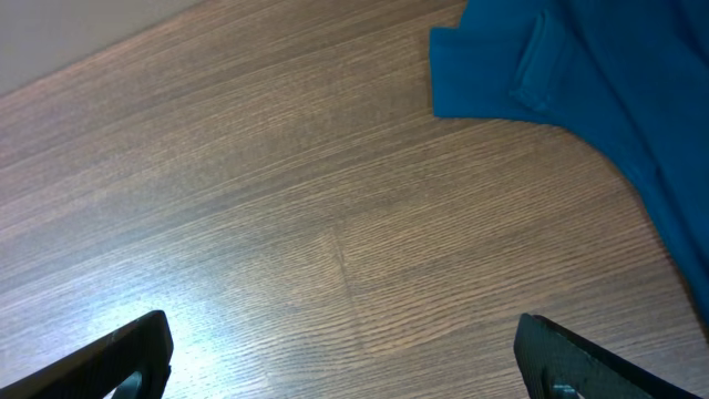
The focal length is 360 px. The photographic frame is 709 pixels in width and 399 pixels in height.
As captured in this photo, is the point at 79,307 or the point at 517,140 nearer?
the point at 517,140

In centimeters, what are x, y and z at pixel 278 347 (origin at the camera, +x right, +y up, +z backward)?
(-5.3, -11.0, -26.5)

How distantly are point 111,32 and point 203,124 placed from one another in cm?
15.6

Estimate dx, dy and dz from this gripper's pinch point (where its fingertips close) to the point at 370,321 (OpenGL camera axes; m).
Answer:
(0.014, -0.054, -0.163)

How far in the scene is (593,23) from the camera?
0.28 m

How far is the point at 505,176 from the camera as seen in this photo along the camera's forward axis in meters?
0.27

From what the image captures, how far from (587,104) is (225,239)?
300 mm

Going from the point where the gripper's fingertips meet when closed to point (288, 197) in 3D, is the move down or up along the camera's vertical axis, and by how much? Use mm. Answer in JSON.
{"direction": "up", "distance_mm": 36}

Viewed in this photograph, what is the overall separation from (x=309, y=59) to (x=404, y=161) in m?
0.14

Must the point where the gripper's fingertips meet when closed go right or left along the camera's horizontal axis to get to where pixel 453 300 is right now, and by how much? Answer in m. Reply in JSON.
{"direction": "right", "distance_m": 0.072}

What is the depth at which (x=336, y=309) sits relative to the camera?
0.27m

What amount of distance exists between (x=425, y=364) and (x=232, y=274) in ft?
0.53

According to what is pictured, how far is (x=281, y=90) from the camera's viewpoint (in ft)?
1.08

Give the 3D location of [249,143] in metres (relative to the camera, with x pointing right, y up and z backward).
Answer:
(-0.090, 0.049, -0.319)

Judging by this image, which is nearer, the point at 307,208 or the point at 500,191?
the point at 500,191

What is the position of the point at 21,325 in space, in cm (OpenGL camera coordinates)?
(-28.9, -11.1, -31.2)

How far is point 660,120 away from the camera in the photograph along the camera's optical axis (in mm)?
250

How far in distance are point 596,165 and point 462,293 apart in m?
0.13

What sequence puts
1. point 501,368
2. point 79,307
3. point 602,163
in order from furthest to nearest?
1. point 79,307
2. point 602,163
3. point 501,368

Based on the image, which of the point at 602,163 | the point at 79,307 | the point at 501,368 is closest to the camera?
the point at 501,368

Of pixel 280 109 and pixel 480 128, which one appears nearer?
pixel 480 128

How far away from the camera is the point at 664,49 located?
0.862ft

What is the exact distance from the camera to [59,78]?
388 mm

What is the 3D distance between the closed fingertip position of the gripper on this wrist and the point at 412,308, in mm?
171

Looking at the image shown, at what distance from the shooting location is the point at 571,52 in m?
0.27

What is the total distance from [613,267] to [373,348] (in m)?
0.17

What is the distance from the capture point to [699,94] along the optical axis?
0.25 m
